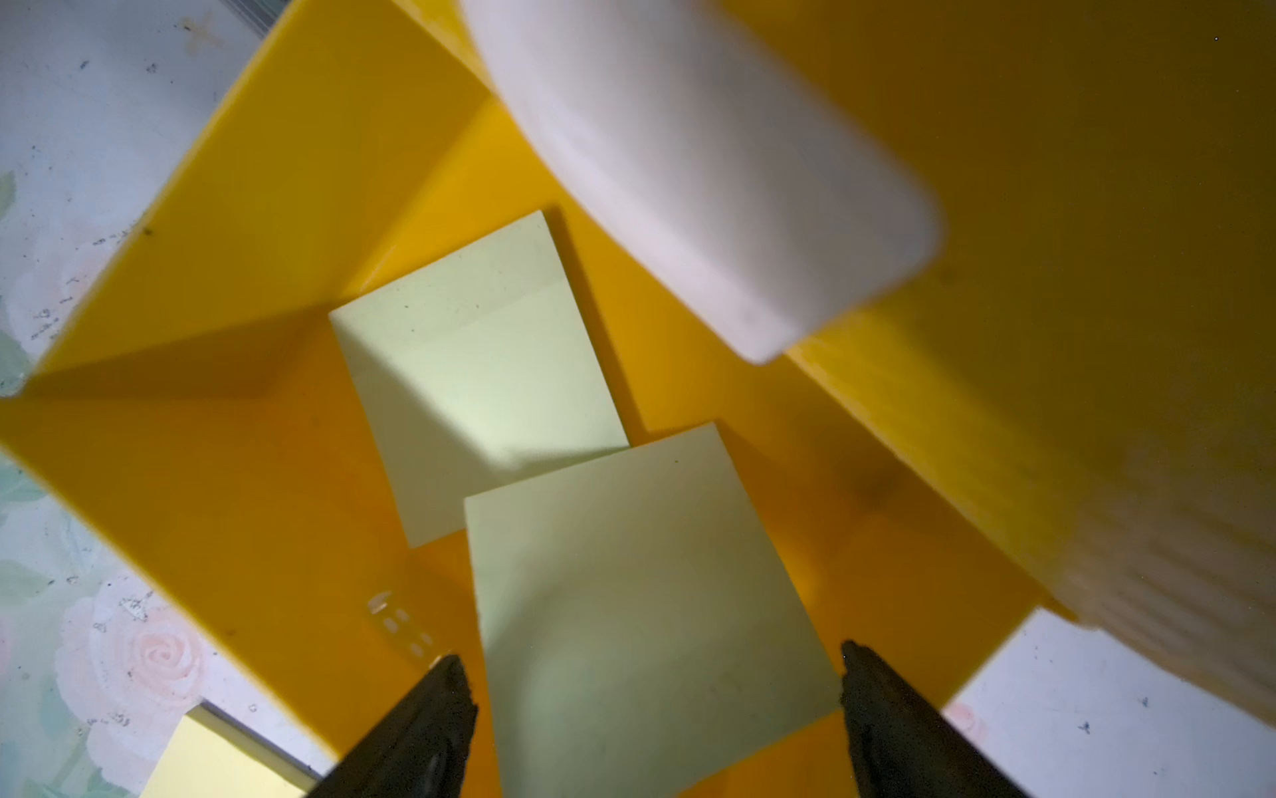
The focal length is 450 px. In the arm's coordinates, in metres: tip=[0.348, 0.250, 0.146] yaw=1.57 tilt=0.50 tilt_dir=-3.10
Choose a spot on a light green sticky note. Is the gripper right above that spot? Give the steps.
Light green sticky note: pixel (480, 386)
Going straight down, the gripper lands at: (662, 530)
Gap right in the image ≈ -0.064 m
Gap up in the image ≈ 0.062 m
Image right, in the arm's axes = (cos(yaw), sin(yaw)) = (cos(1.57), sin(1.57)) = (0.001, 1.000)
Image up, in the arm's axes = (-sin(yaw), cos(yaw)) = (-1.000, 0.001)
Move = gap right · image right + gap up · image up = -0.064 · (0.001, 1.000) + 0.062 · (-1.000, 0.001) = (-0.062, -0.064) m
New position = tip + move = (0.348, 0.250) + (-0.062, -0.064) = (0.286, 0.186) m
Distance to move = √((-0.062)² + (-0.064)²) = 0.089 m
Lined up (within 0.02 m)? 0.089 ≥ 0.02, so no
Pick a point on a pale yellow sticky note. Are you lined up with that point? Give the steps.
Pale yellow sticky note: pixel (214, 763)
Going straight down, the gripper lands at: (662, 530)
Gap right in the image ≈ -0.228 m
Gap up in the image ≈ -0.111 m
Image right, in the arm's axes = (cos(yaw), sin(yaw)) = (cos(1.57), sin(1.57)) = (0.001, 1.000)
Image up, in the arm's axes = (-sin(yaw), cos(yaw)) = (-1.000, 0.001)
Move = gap right · image right + gap up · image up = -0.228 · (0.001, 1.000) + (-0.111) · (-1.000, 0.001) = (0.111, -0.228) m
New position = tip + move = (0.348, 0.250) + (0.111, -0.228) = (0.459, 0.022) m
Distance to move = √(0.111² + (-0.228)²) = 0.254 m
Lined up (within 0.02 m)? 0.254 ≥ 0.02, so no
